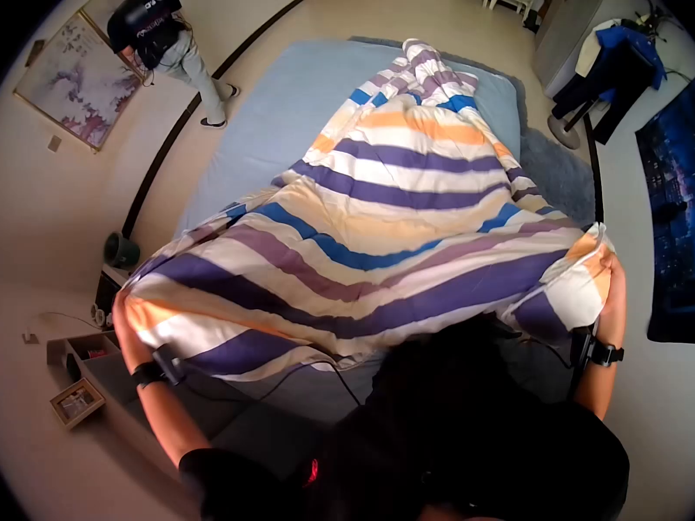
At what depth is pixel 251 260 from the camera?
24.88 inches

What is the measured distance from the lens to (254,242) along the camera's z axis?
64.6 centimetres

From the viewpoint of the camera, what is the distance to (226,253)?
22.30 inches

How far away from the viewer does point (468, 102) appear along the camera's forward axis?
99.2cm

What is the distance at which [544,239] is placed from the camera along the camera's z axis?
1.278ft

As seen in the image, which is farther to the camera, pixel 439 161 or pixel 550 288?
pixel 439 161

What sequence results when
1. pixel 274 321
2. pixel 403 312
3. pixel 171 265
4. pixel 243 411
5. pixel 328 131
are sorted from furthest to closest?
1. pixel 328 131
2. pixel 243 411
3. pixel 274 321
4. pixel 403 312
5. pixel 171 265

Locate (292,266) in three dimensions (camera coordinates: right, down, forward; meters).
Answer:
(-0.157, 0.017, 0.752)

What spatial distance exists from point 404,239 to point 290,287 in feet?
1.42

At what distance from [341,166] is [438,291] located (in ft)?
2.21

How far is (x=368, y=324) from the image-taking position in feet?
2.20

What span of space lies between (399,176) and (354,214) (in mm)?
227

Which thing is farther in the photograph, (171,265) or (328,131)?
(328,131)

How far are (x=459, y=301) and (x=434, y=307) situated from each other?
6.1cm

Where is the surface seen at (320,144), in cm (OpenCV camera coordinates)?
(-11.7, -49.0, 105.0)

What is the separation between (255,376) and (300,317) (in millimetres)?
275

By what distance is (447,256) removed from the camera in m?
0.67

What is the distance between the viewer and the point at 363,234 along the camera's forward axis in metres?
0.96

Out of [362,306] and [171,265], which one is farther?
[362,306]

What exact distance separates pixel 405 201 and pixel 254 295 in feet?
2.14

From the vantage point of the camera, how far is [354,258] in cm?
95.0

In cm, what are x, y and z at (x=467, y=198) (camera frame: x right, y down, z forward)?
(44.3, -23.7, 90.8)

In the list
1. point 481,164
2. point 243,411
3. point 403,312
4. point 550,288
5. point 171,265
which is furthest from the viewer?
point 481,164
